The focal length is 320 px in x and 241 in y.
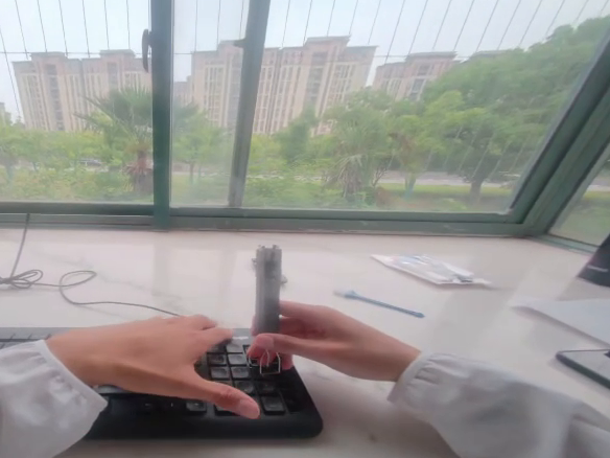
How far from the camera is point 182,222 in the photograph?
80.4 cm

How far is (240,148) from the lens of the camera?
82.6cm

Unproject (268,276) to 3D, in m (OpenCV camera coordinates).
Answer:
(-0.031, 0.056, 0.298)

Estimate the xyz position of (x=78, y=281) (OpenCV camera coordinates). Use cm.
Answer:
(-33.9, 10.1, 41.7)

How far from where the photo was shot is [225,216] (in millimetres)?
838

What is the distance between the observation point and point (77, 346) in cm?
16.6

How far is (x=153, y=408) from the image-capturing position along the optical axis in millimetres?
210

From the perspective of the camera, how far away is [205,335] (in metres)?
0.255

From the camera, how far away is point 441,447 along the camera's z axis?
267 millimetres

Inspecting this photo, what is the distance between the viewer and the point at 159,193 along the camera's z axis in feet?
2.456

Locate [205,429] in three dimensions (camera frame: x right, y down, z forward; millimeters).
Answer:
(-66, 197, 210)

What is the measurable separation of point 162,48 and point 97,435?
81.6 centimetres

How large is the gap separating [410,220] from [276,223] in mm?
343

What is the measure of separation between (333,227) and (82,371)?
844 millimetres

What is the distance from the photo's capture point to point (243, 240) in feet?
2.698

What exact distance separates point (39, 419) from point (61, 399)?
0.052ft
